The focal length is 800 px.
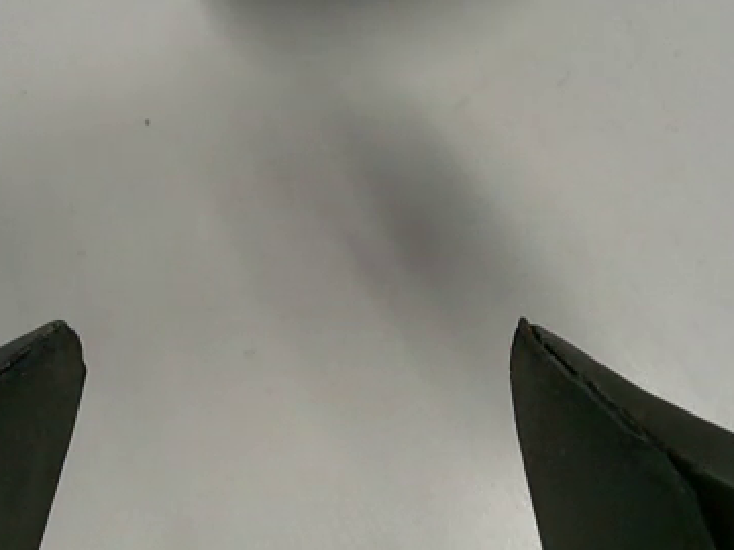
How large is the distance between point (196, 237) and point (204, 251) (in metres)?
0.013

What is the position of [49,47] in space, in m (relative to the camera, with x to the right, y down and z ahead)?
(-0.247, -0.177, 0.603)

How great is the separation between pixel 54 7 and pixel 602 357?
0.507 meters

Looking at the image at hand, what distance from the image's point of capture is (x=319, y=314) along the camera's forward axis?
1.428 ft

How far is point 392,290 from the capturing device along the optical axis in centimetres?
43.3

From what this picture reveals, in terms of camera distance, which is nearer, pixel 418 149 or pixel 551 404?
pixel 551 404

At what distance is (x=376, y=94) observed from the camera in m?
0.504

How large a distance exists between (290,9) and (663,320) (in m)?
0.336

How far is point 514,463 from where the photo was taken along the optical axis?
0.375 m

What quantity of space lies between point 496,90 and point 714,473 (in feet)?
1.394

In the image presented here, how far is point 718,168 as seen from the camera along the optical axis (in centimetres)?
42.6

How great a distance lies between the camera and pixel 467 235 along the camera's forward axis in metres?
0.440

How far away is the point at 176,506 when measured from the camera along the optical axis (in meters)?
0.399

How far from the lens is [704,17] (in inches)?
18.76

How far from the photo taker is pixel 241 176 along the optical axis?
496 mm

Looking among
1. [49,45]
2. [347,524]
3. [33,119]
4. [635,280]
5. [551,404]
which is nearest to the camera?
[551,404]

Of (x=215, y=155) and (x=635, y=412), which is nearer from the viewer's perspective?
(x=635, y=412)

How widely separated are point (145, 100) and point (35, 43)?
0.447ft

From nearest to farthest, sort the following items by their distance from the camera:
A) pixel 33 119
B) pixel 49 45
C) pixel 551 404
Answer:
pixel 551 404, pixel 33 119, pixel 49 45

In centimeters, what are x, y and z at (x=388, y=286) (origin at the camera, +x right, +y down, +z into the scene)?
(1.1, 0.6, 43.4)

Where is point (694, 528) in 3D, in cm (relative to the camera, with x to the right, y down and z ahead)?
(3.1, 2.4, 7.7)

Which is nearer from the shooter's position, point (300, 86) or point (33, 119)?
point (300, 86)

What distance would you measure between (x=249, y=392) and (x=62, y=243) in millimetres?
175
